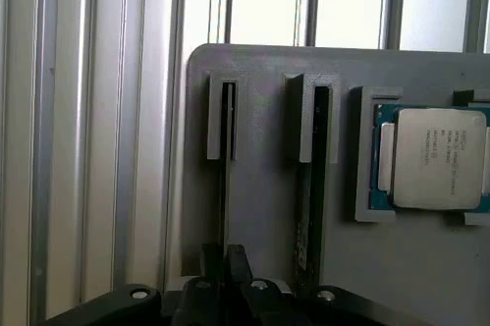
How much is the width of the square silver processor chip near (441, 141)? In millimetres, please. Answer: Somewhere near 37 mm.
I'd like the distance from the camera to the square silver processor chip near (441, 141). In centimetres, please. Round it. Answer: Around 16 cm.
